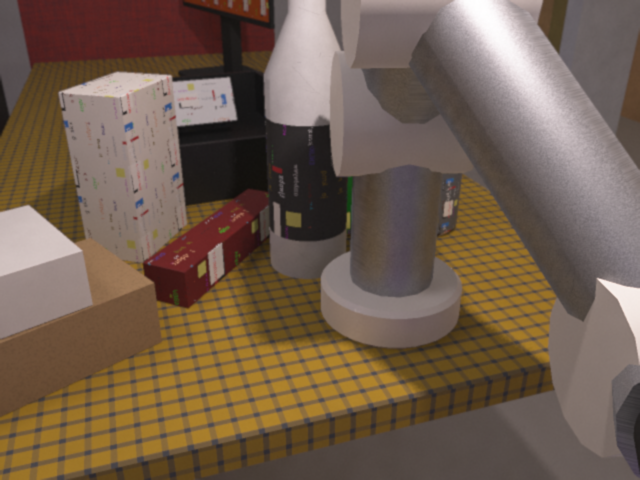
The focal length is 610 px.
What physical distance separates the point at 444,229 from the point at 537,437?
850mm

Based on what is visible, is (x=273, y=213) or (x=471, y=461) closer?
(x=273, y=213)

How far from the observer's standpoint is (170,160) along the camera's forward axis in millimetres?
640

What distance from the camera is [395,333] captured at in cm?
47.6

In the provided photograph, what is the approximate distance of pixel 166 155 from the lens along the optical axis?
630mm

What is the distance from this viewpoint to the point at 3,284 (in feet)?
1.28

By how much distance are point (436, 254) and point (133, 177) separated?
1.020ft

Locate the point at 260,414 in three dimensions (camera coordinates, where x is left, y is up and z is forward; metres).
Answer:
(0.041, -0.120, 0.420)

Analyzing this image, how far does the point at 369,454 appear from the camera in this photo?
4.158ft

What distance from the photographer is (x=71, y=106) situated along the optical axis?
55.5 cm

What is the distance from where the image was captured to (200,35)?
1.68m

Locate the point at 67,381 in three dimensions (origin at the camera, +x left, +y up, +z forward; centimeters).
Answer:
(18.4, -10.3, 44.4)

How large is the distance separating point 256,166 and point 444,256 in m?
0.27

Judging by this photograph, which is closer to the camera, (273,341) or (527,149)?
(527,149)

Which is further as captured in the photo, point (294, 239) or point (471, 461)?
point (471, 461)

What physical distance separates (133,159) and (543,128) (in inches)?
15.35

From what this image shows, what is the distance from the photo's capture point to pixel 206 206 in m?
0.74
